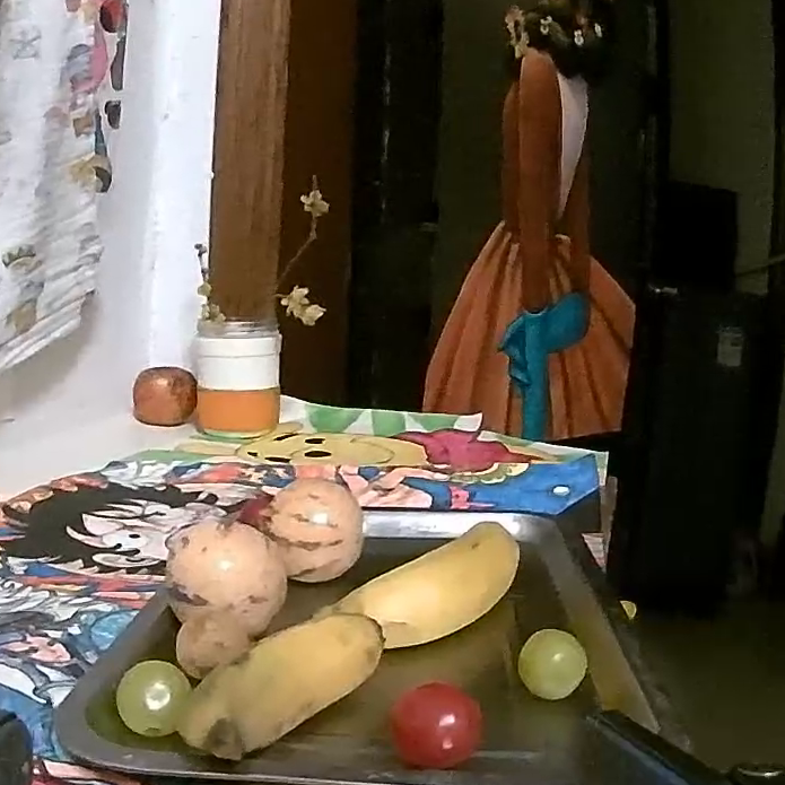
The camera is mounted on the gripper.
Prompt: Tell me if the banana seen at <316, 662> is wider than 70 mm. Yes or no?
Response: No.

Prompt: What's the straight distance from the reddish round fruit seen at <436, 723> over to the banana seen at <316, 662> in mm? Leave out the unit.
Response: 54

